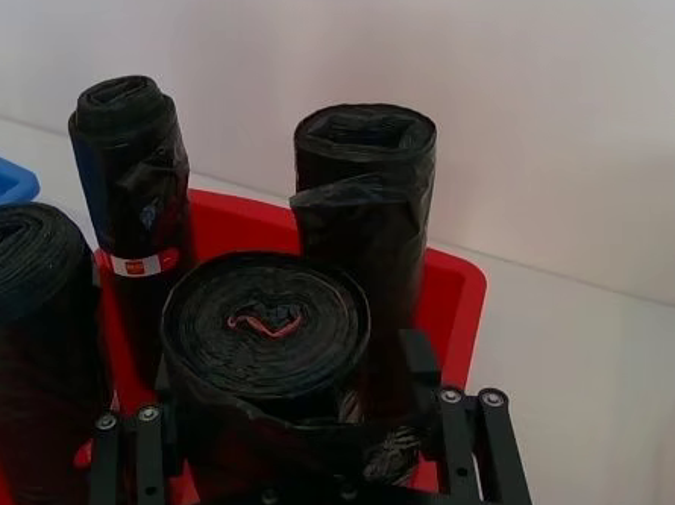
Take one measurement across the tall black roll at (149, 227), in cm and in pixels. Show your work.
Real size ≈ 3.9 cm
Edges: (99, 240), (190, 217)
Size in pixels = √((190 − 99)² + (240 − 217)²) = 94 px
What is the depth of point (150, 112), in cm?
22.6
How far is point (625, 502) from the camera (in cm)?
25.6
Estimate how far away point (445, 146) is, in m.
0.36
